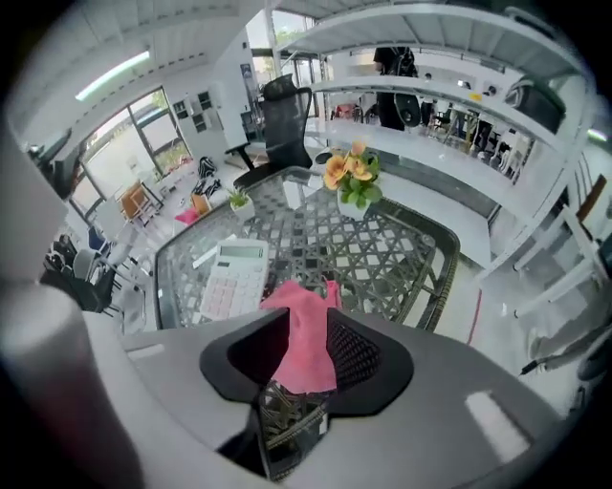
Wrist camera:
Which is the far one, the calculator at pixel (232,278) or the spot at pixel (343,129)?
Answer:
the spot at pixel (343,129)
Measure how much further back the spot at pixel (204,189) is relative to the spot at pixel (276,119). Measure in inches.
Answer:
approx. 22 inches
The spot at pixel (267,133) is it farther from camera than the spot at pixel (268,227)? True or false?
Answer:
true
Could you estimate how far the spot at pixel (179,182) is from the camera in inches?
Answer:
approx. 102 inches
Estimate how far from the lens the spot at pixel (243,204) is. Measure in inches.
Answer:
approx. 14 inches
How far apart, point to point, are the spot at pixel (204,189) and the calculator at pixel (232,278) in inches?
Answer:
approx. 73 inches
